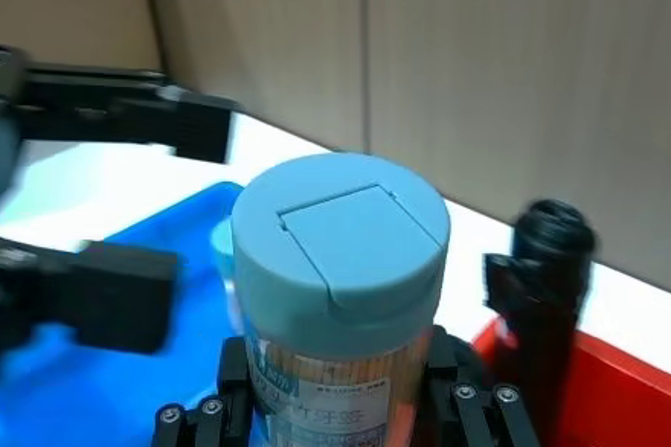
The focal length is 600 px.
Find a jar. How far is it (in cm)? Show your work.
Location: (339, 234)
Endpoints: (243, 319), (435, 310)
Size in the image = sqrt((435 - 243)^2 + (319 - 310)^2) = 192 px
Real size: about 4.0 cm
Depth = focal length * real size / size in the image = 600 * 4.0 / 192 = 12.5 cm
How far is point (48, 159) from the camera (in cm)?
72.0
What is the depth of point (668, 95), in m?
0.416
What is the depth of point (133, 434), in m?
0.384
